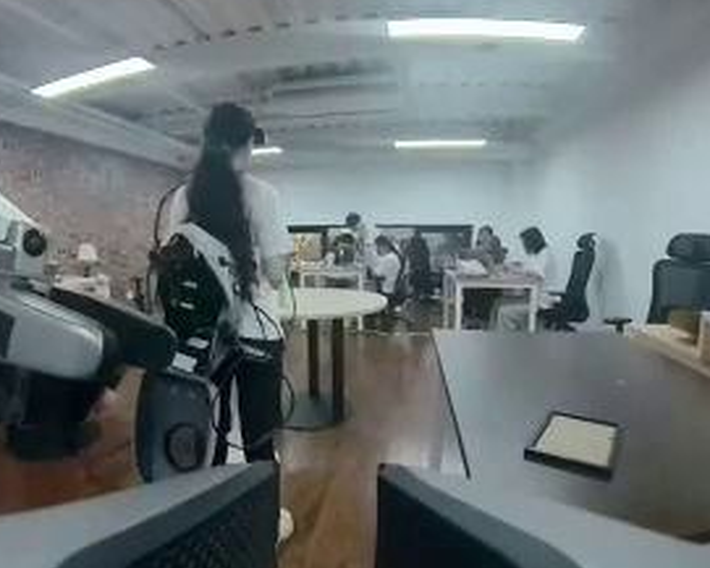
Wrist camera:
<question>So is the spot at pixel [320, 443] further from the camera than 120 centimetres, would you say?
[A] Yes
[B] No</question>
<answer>A</answer>
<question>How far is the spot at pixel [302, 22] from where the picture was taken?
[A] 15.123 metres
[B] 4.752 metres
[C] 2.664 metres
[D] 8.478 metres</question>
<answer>C</answer>
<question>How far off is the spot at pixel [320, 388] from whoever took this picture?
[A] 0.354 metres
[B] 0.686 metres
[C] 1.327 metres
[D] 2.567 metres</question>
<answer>D</answer>
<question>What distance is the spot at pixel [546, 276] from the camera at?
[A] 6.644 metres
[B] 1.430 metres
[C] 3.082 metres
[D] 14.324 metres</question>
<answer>C</answer>
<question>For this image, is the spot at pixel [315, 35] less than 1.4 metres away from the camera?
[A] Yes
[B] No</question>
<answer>B</answer>
